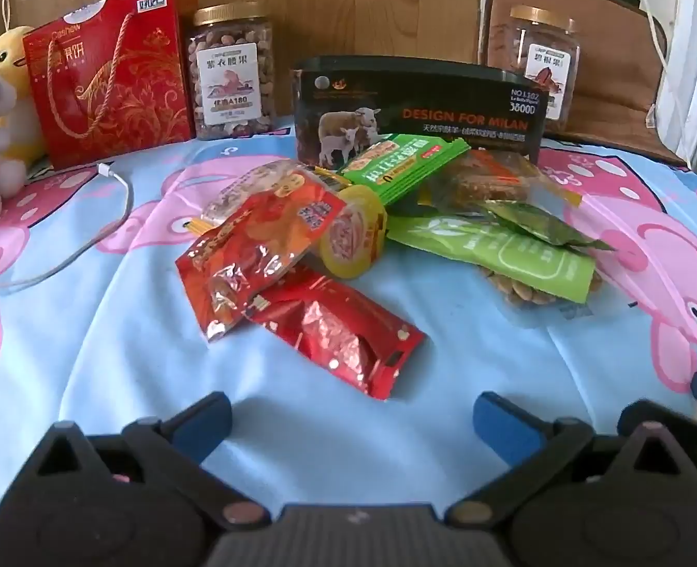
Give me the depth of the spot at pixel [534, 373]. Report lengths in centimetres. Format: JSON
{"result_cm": 15.2}
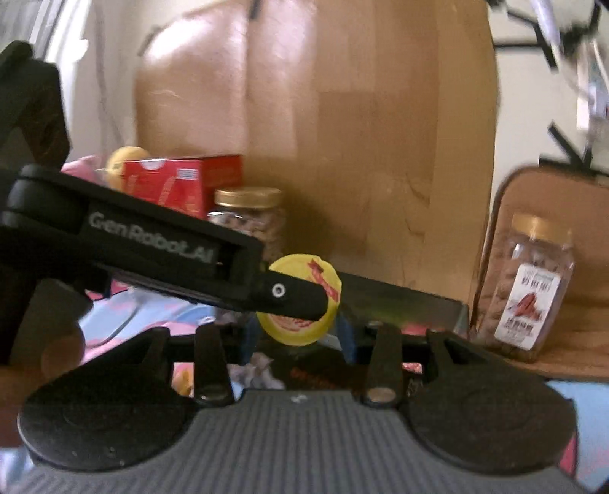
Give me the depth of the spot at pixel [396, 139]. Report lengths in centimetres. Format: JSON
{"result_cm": 35.4}
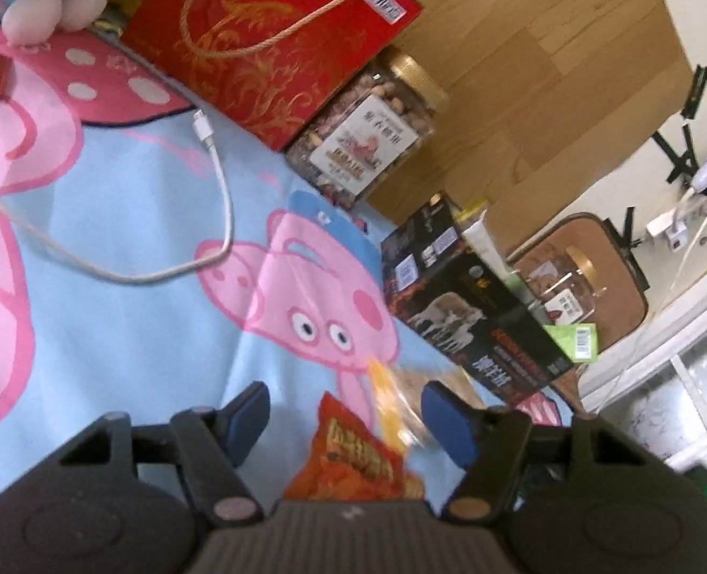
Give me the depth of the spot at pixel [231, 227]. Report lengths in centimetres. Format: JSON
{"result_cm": 22.6}
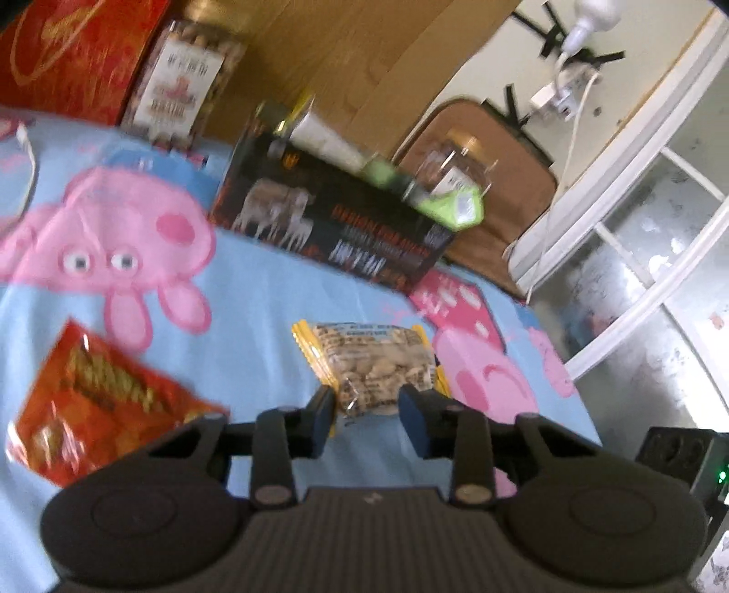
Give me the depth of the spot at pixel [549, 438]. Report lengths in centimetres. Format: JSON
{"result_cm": 7.8}
